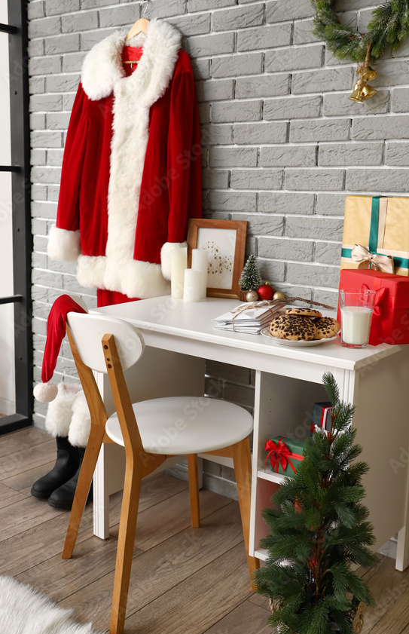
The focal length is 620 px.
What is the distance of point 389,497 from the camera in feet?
6.04

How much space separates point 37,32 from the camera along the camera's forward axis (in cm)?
286

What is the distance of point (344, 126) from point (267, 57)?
0.38 metres

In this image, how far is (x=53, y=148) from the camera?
287 centimetres

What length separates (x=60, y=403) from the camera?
2.44m

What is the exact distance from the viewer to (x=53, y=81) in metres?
2.82

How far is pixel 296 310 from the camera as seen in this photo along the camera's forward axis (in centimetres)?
170

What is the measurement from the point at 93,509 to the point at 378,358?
129cm

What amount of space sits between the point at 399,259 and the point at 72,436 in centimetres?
133

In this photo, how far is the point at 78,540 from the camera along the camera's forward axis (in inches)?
83.3

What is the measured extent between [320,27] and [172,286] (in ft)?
3.21

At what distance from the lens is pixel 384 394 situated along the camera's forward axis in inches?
67.6

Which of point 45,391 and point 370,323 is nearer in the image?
point 370,323

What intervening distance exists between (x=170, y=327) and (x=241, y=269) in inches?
21.4

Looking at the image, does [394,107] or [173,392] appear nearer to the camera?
[394,107]

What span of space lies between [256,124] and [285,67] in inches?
8.1

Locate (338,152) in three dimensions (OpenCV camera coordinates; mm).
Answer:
(434, -531, 2021)

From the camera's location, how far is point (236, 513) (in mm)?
2314

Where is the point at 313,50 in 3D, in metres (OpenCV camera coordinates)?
(0.35, -0.86, 2.03)

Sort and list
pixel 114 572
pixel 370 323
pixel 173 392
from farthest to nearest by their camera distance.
pixel 173 392 > pixel 114 572 > pixel 370 323

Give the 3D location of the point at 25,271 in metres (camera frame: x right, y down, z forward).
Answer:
(-0.88, -0.22, 3.05)

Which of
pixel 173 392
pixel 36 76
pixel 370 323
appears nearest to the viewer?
pixel 370 323
